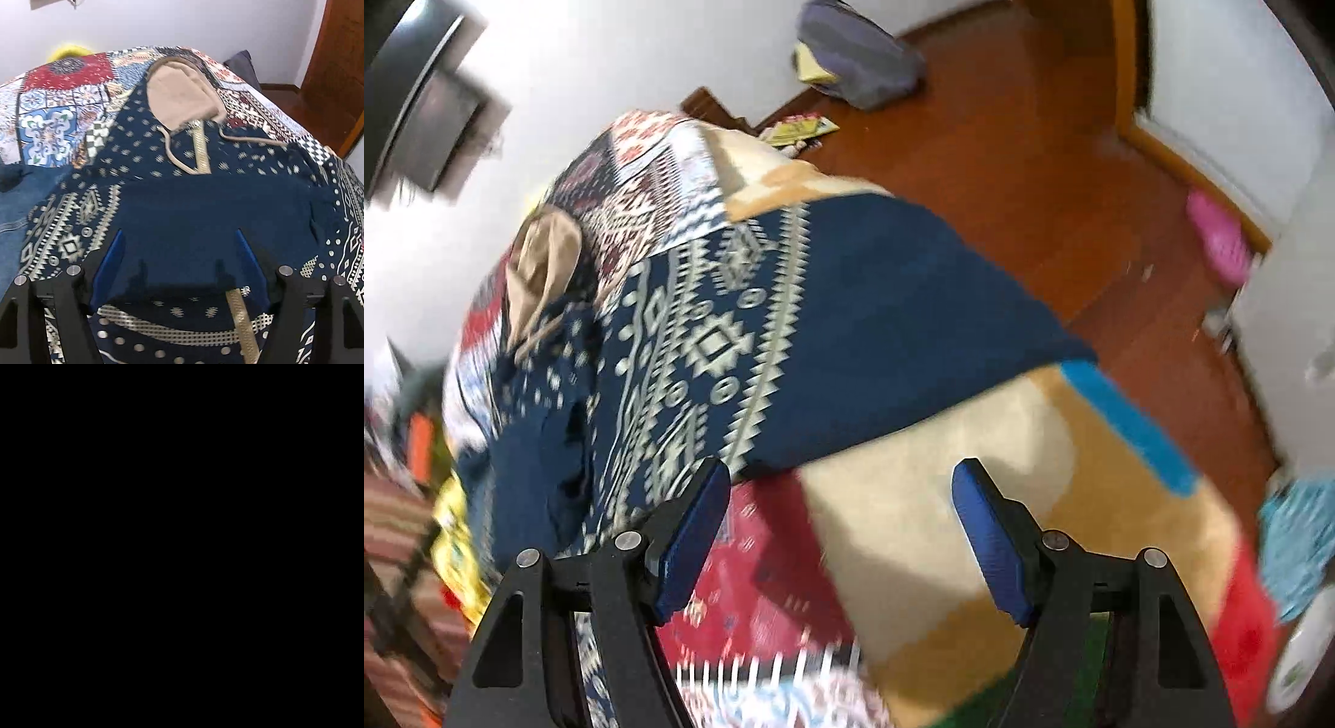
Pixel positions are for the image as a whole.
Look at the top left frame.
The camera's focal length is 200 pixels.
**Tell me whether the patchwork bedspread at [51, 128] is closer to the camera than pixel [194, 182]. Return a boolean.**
False

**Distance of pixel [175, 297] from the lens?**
16.7 cm.

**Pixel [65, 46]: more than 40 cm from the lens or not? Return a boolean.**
True

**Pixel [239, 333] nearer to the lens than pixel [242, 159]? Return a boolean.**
True

